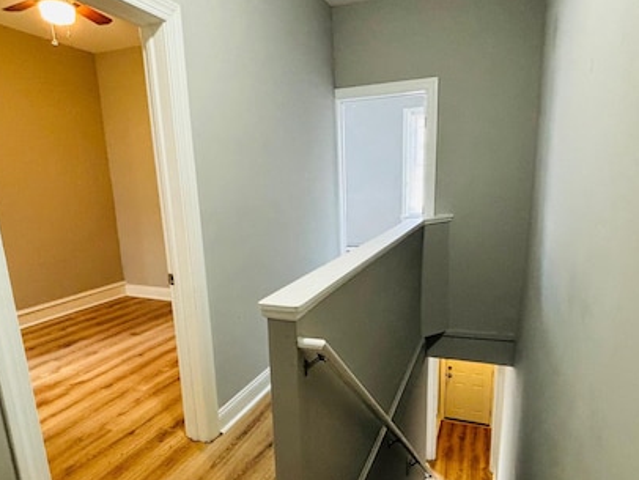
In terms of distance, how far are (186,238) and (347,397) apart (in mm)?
1074

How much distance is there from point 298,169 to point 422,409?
2.87 metres

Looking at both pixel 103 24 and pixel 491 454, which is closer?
pixel 103 24

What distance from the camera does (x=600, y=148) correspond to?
1.25 meters

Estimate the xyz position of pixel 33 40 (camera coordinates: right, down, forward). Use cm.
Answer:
(-288, -199, 423)

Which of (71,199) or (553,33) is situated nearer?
(553,33)

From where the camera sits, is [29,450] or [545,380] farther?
[545,380]

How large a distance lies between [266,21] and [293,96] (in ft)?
1.72

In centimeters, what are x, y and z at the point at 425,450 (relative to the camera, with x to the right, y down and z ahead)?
(132, 264, 458)

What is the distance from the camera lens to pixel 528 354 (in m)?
2.58

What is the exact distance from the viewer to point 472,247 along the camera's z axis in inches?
139

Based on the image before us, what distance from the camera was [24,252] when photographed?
13.3ft

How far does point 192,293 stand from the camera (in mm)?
1949

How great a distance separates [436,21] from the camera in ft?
11.2

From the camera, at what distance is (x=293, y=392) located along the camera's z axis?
1193mm

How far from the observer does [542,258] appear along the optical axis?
230 centimetres

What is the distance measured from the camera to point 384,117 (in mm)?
6124

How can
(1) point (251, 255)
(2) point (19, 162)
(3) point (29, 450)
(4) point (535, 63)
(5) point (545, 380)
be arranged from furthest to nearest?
(2) point (19, 162), (4) point (535, 63), (1) point (251, 255), (5) point (545, 380), (3) point (29, 450)

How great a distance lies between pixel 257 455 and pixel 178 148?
5.14 ft

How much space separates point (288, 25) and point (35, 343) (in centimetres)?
342

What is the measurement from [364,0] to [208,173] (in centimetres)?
247

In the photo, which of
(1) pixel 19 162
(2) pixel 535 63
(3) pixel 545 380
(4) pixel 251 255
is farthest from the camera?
(1) pixel 19 162

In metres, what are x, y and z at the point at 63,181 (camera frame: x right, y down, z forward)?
(-2.81, -0.61, 4.46)
